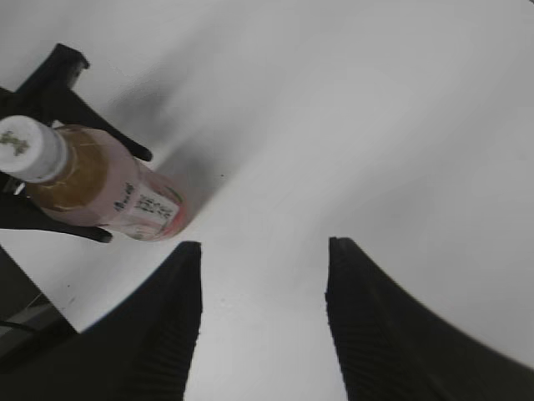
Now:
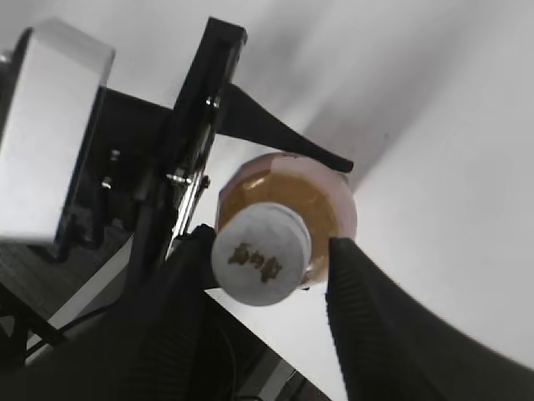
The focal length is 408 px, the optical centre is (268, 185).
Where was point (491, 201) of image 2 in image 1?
[291, 231]
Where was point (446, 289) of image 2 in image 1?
[255, 304]
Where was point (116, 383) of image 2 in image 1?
on the gripper
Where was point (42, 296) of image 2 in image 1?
out of view
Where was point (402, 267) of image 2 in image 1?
[222, 284]
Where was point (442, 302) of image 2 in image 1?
[251, 315]
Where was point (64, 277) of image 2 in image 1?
out of view
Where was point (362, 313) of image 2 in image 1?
on the gripper
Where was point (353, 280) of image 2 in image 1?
on the gripper
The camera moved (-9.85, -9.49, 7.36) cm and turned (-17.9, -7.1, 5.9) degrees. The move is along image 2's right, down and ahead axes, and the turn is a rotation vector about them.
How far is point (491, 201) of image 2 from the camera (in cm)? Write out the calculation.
In image 1: (291, 231)
Lens distortion: small
Corrected for the turn = (291, 231) rotated by (17.9, 7.1, -5.9) degrees = (341, 97)
Shift in x = 341 - 491 = -150 px
Pixels from centre = 341 - 268 = 73 px
Depth = (focal length × move right - pixels from centre × move ahead) / shift = (408 × (-9.85) - 73 × 7.36) / (-150) = (-4018.8 - 537.28) / (-150) = -4556.08 / (-150) = 30.4 cm
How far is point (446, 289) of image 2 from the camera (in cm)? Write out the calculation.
In image 1: (255, 304)
Lens distortion: small
Corrected for the turn = (255, 304) rotated by (17.9, 7.1, -5.9) degrees = (311, 172)
Shift in x = 311 - 446 = -135 px
Pixels from centre = 311 - 268 = 43 px
Depth = (focal length × move right - pixels from centre × move ahead) / shift = (408 × (-9.85) - 43 × 7.36) / (-135) = (-4018.8 - 316.48) / (-135) = -4335.28 / (-135) = 32.1 cm
